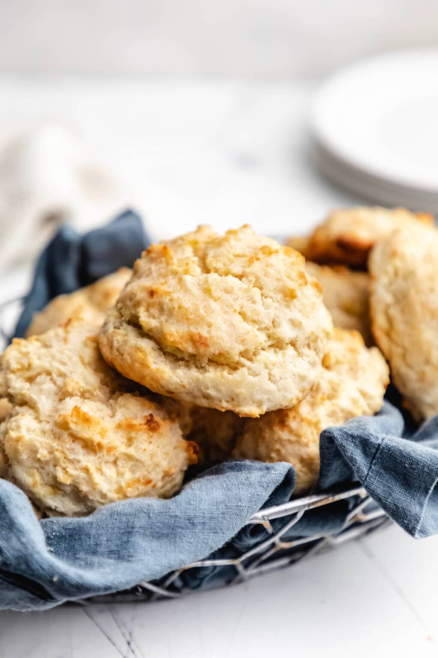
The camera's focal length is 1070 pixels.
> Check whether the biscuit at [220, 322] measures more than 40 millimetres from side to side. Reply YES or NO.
YES
